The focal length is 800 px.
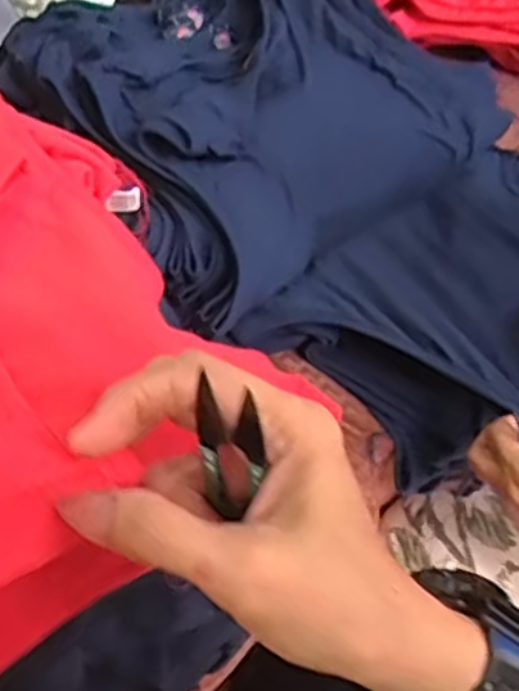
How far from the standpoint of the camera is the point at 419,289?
2.465ft

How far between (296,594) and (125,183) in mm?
398

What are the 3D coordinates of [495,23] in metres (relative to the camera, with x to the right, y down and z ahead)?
(0.314, -0.427, 1.086)

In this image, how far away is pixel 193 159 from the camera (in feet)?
2.369

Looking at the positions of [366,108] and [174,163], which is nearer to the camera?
[174,163]

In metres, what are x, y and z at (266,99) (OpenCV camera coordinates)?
(0.008, -0.252, 0.838)

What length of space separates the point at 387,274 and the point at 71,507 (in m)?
0.561

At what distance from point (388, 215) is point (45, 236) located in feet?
1.727

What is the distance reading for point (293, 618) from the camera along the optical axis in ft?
0.771

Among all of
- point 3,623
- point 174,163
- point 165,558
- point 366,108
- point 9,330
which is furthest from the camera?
point 366,108

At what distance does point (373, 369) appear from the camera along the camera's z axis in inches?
27.83

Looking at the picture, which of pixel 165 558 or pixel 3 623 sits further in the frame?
pixel 3 623

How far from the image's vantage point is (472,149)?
927 millimetres

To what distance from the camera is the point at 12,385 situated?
32.6 cm

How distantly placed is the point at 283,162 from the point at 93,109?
184 mm

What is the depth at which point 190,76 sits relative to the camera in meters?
0.825

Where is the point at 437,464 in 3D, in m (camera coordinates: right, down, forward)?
(0.153, 0.102, 0.678)

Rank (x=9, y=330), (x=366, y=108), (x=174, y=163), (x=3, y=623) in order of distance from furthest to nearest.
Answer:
(x=366, y=108) → (x=174, y=163) → (x=9, y=330) → (x=3, y=623)

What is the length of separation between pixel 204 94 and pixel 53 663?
1.863 feet

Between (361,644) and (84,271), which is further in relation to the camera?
(84,271)

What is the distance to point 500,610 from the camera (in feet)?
0.949

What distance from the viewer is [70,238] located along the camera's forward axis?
0.403m

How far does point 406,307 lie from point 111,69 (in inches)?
13.85
